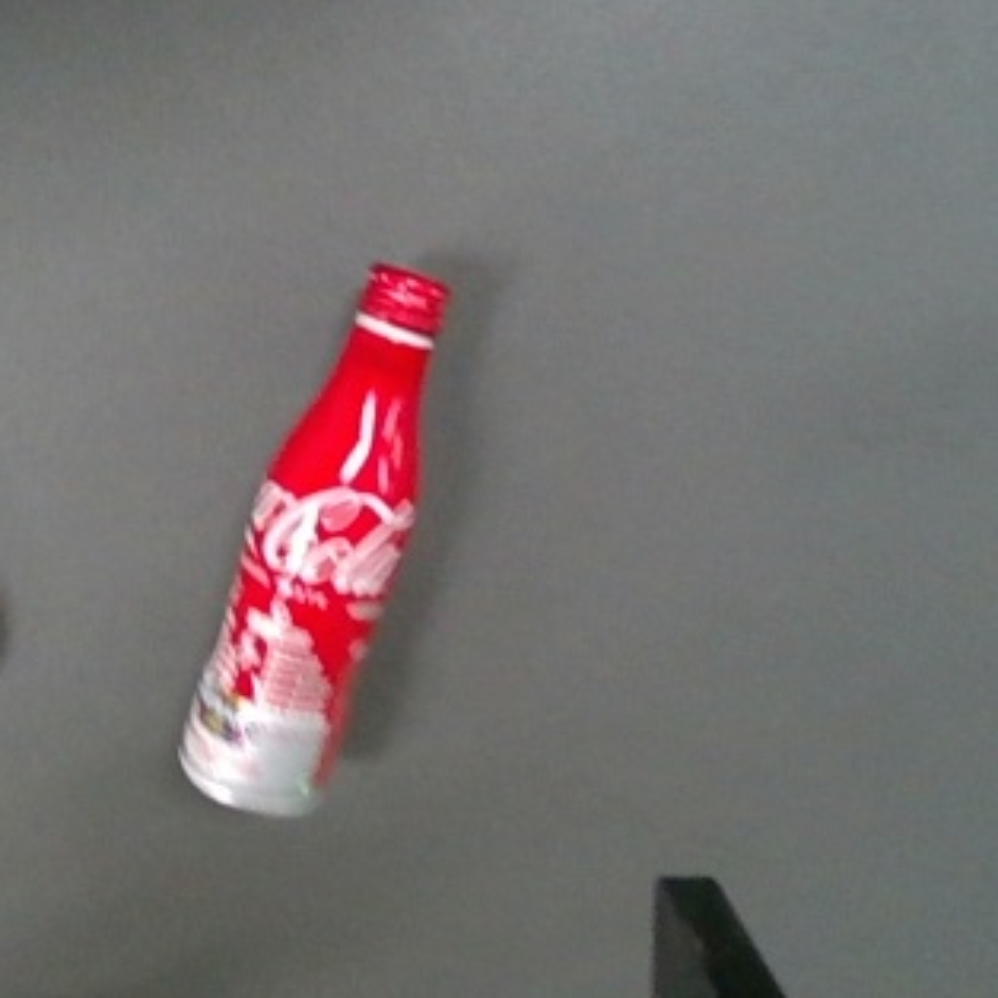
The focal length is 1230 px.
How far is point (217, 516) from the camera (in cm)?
44.2
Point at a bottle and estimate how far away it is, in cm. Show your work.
Pixel: (332, 513)
Opposite edges: (238, 805), (414, 270)
Span in pixels = √((414 - 238)² + (805 - 270)²) = 563 px
Physical span ≈ 18.9 cm
Depth = focal length · physical span / span in pixels = 1230 · 18.9 / 563 = 41.3 cm
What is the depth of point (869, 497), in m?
0.431
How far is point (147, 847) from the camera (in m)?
0.467
